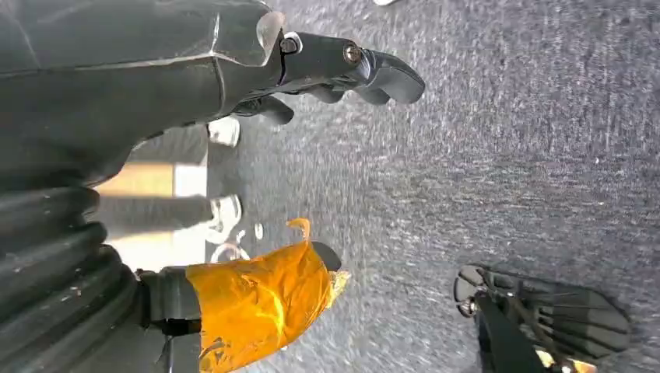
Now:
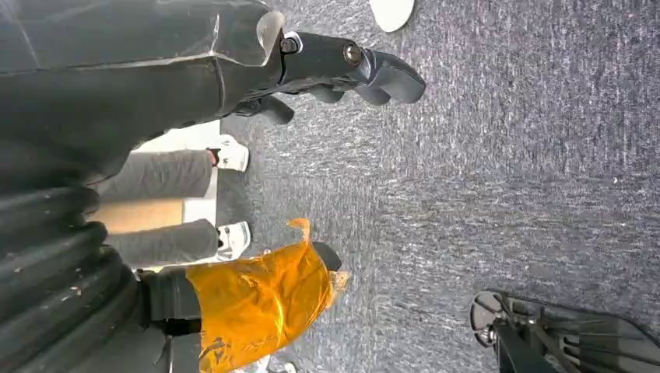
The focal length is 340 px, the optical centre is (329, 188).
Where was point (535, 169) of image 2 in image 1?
[522, 148]
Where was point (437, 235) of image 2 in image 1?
[425, 212]
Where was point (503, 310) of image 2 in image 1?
[484, 283]
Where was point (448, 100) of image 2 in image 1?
[440, 77]
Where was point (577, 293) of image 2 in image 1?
[553, 267]
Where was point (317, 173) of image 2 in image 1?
[308, 149]
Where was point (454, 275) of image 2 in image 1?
[440, 250]
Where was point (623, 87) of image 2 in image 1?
[610, 68]
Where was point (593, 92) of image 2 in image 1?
[582, 73]
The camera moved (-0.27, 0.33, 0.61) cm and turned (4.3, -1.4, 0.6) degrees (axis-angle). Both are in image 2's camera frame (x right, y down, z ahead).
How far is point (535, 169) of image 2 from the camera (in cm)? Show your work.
Match in image 1: (522, 148)
Lens distortion: small
Corrected for the turn = (522, 148) rotated by (-4.3, 1.4, -0.6) degrees = (532, 171)
Parallax in x = 532 - 535 = -3 px, too small to triangulate
Depth by eye ~ 48.8 cm
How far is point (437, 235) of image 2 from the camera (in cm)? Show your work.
Match in image 1: (425, 212)
Lens distortion: small
Corrected for the turn = (425, 212) rotated by (-4.3, 1.4, -0.6) degrees = (435, 237)
Parallax in x = 435 - 437 = -2 px, too small to triangulate
Depth by eye ~ 60.2 cm
